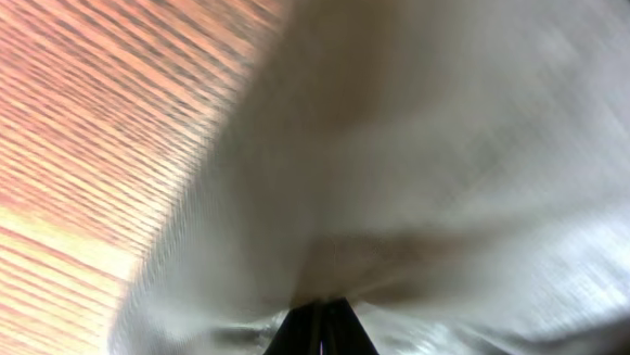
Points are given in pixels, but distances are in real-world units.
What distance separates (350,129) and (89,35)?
7.0 centimetres

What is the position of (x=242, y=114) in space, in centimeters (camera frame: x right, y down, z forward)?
(-1.9, -1.7, 9.4)

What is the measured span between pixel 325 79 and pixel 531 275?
0.299ft

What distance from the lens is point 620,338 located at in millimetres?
117

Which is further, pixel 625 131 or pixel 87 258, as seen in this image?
pixel 87 258

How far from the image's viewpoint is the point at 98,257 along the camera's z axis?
0.13m

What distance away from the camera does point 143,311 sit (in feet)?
0.45

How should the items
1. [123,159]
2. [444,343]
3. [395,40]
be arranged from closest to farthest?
[395,40]
[123,159]
[444,343]

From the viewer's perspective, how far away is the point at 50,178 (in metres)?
0.11

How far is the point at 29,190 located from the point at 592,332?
19.5cm

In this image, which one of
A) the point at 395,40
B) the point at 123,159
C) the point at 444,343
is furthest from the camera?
the point at 444,343

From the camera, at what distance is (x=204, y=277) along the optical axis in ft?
0.41

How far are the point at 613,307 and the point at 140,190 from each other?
158 mm

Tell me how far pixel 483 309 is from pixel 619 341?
1.92 inches

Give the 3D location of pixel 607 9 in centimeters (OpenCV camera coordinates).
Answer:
(6.3, -3.6, 7.3)

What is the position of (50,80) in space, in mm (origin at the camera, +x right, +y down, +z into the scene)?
(-71, -26, 96)

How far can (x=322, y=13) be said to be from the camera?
0.08 meters

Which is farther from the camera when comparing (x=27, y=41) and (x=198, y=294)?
(x=198, y=294)

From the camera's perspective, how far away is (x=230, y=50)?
0.283 feet

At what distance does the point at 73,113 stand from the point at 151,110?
24 millimetres

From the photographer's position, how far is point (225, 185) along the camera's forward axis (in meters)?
0.10

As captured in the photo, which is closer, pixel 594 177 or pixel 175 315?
pixel 594 177

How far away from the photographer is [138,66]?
9.1 cm
